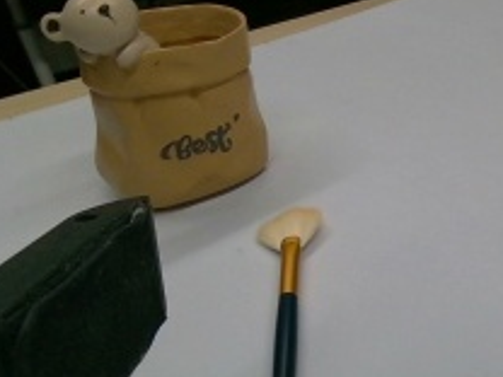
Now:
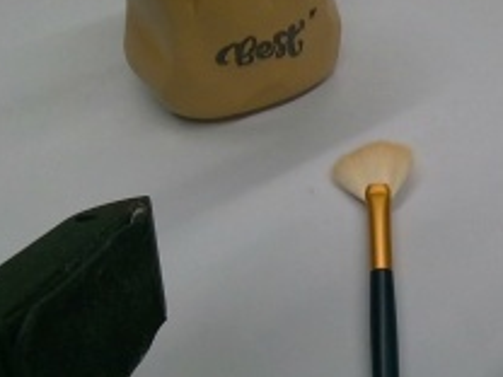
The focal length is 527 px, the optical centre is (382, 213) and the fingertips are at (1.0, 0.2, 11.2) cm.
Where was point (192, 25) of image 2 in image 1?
[140, 129]
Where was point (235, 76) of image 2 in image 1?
[177, 168]
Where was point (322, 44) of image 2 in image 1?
[249, 143]
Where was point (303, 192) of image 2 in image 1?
[233, 251]
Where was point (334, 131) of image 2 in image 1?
[262, 209]
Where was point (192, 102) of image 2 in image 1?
[144, 193]
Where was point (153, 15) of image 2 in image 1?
[112, 127]
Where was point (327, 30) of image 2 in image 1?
[253, 132]
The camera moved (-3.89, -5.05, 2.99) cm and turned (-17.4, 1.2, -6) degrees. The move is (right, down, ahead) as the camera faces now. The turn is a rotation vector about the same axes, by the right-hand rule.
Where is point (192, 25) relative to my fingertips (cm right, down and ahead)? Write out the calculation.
In image 1: (140, 129)
Lens distortion: small
Without the rotation = (140, 129) rotated by (17.4, -1.2, 6) degrees = (119, -81)
Shift in y = -81 - 25 = -106 px
Pixels from centre = -81 - 213 = -294 px
Depth = (focal length * move down - pixels from centre * move ahead) / shift = (527 * (-5.05) - (-294) * 2.99) / (-106) = (-2661.35 - (-879.06)) / (-106) = -1782.29 / (-106) = 16.8 cm
Right of the camera = (x - centre x) * depth / focal length = (192 - 382) * 16.8 / 527 = -6.1 cm
Down from the camera = (y - centre y) * depth / focal length = (25 - 213) * 16.8 / 527 = -6.0 cm
Offset = (right, down, depth) - fingertips = (-6.1, -6.0, 16.8) - (1.0, 0.2, 11.2) = (-7.1, -6.2, 5.6) cm
Between the fingers? no
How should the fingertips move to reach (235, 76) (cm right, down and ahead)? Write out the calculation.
In image 1: (177, 168)
Lens distortion: small
Without the rotation = (177, 168) rotated by (17.4, -1.2, 6) degrees = (162, -29)
Shift in y = -29 - 76 = -105 px
Pixels from centre = -29 - 213 = -242 px
Depth = (focal length * move down - pixels from centre * move ahead) / shift = (527 * (-5.05) - (-242) * 2.99) / (-105) = (-2661.35 - (-723.58)) / (-105) = -1937.77 / (-105) = 18.5 cm
Right of the camera = (x - centre x) * depth / focal length = (235 - 382) * 18.5 / 527 = -5.2 cm
Down from the camera = (y - centre y) * depth / focal length = (76 - 213) * 18.5 / 527 = -4.8 cm
Offset = (right, down, depth) - fingertips = (-5.2, -4.8, 18.5) - (1.0, 0.2, 11.2) = (-6.2, -5.0, 7.3) cm
Between the fingers? no
